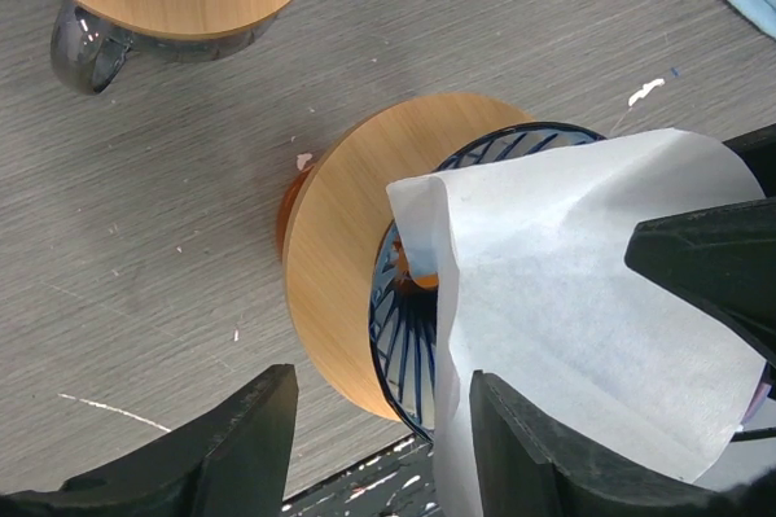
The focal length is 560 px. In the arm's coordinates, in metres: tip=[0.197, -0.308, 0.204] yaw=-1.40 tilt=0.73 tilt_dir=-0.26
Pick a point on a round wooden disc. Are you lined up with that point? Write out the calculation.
Round wooden disc: pixel (394, 148)
Spot straight below the gripper: (379, 381)
Offset right in the picture ~ 0.021 m
Offset up in the picture ~ 0.062 m
Picture right, in the arm's axes = (cos(yaw), sin(yaw)) = (cos(-1.40), sin(-1.40)) = (0.170, -0.985)
Picture up, in the arm's axes = (-sin(yaw), cos(yaw)) = (0.985, 0.170)
Move = offset right * picture right + offset up * picture up = 0.021 * (0.170, -0.985) + 0.062 * (0.985, 0.170) = (0.065, -0.010) m
Goal = tip + move = (0.197, -0.308) + (0.065, -0.010) = (0.262, -0.318) m
Distance to move = sqrt(0.065**2 + (-0.010)**2) = 0.066 m
Lined up (within 0.02 m)? 0.066 >= 0.02, so no
